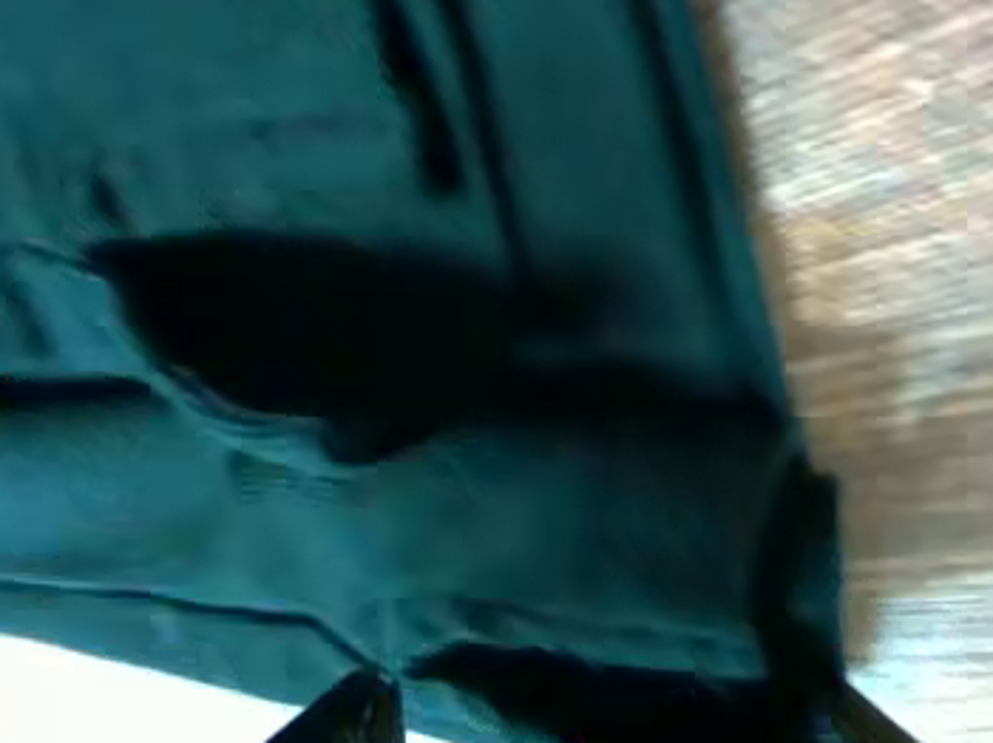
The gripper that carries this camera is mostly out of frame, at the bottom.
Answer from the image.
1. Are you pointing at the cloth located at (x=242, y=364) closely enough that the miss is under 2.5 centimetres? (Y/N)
N
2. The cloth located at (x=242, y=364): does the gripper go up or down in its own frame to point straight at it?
up
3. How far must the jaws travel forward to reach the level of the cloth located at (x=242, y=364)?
0.015 metres
